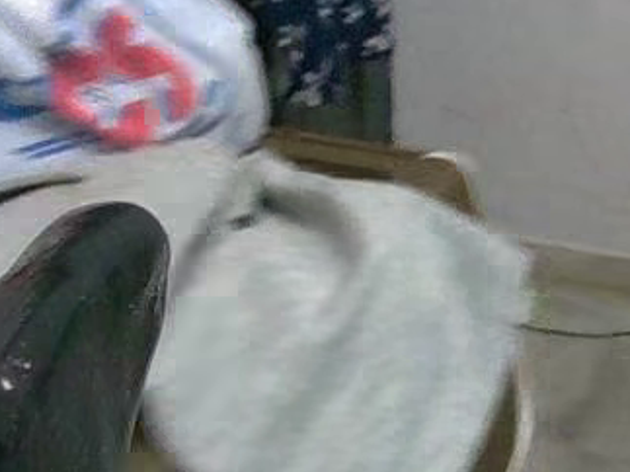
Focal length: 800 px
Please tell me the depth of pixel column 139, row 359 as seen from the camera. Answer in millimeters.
96
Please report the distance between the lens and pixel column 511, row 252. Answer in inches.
15.3
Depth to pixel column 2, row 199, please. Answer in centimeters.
28.8
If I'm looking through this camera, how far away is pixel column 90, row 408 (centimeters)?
7.8
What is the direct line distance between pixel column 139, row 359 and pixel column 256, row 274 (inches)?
8.2
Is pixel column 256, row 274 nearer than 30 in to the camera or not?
yes
